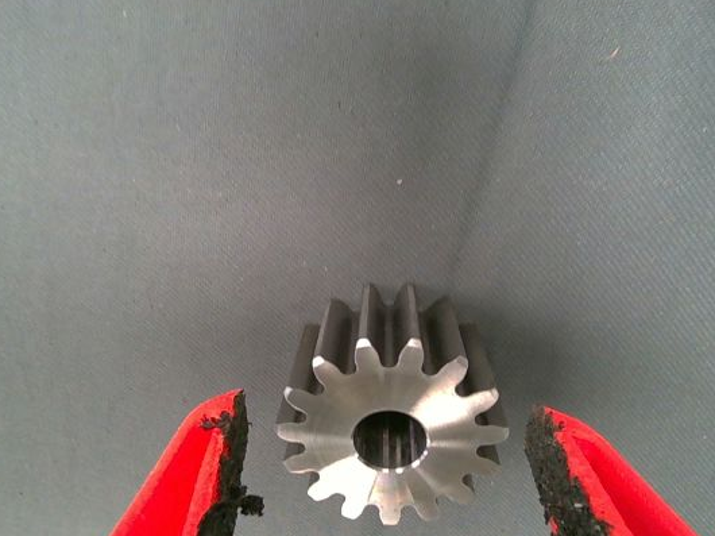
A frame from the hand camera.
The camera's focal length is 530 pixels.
Q1. Judging from the image, how far is the larger gear @ <389, 424> from pixel <126, 70> in centimetres? Tell me briefly.
A1. Just about 9.7 cm.

Q2. please estimate depth for the larger gear @ <389, 424>
Report lengths in centimetres. Tell me briefly.
A2. Around 10.9 cm.

Q3. Distance from camera to pixel <126, 70>: does it exceed 7 cm?
A3. Yep

Q4. Who's farther from the camera here, pixel <383, 346> or pixel <445, 218>? Tell me briefly.
A4. Pixel <445, 218> is farther.

Q5. Could you estimate how far pixel <626, 91> is from the camera in centimetres? Tell me briefly.
A5. I'd estimate 11.5 cm.

Q6. What's the depth of pixel <43, 34> in this frame in centimetres? Tell me briefly.
A6. 11.6 cm or so.

